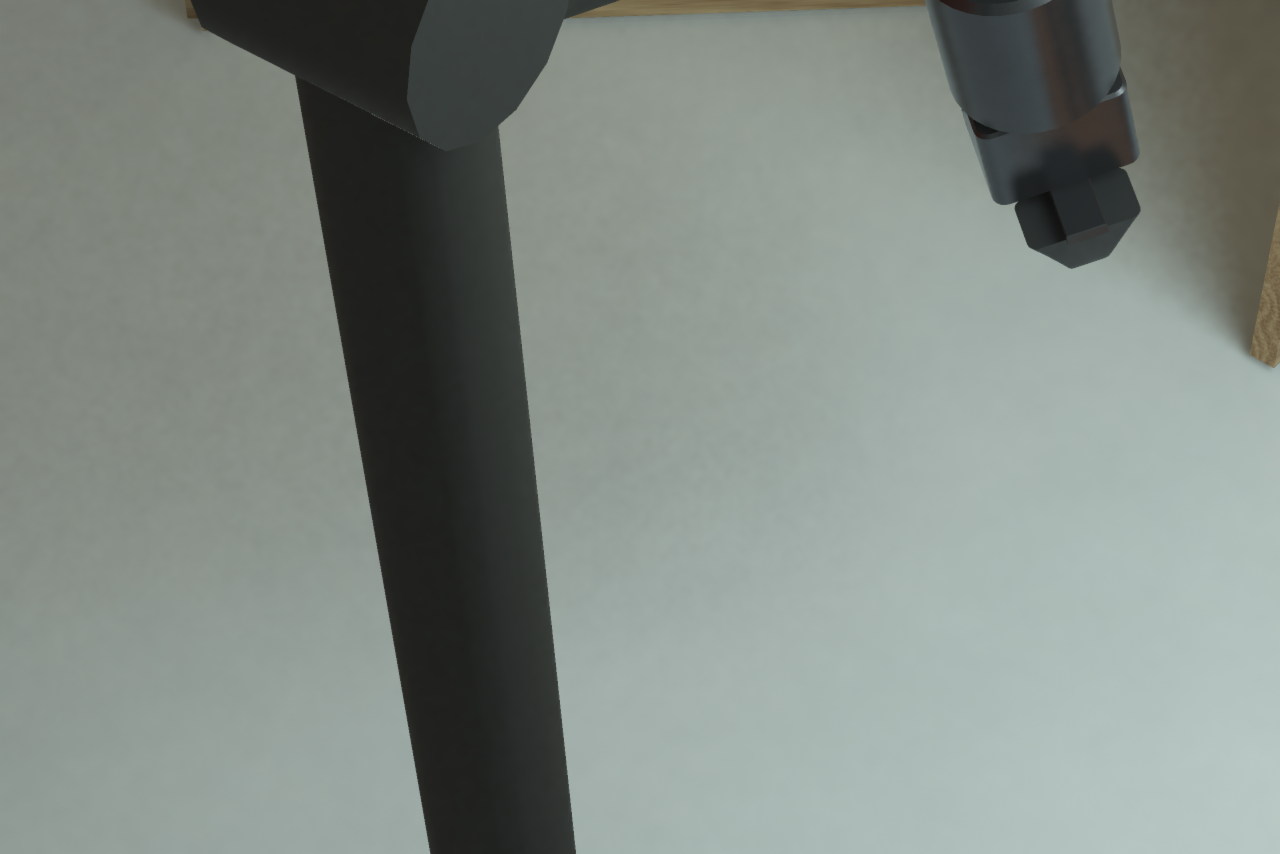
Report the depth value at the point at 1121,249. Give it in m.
1.55 meters
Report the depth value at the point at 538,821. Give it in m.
0.97 meters
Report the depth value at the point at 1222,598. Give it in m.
1.39 meters
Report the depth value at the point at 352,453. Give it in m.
1.46 meters
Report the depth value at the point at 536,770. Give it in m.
0.95 meters
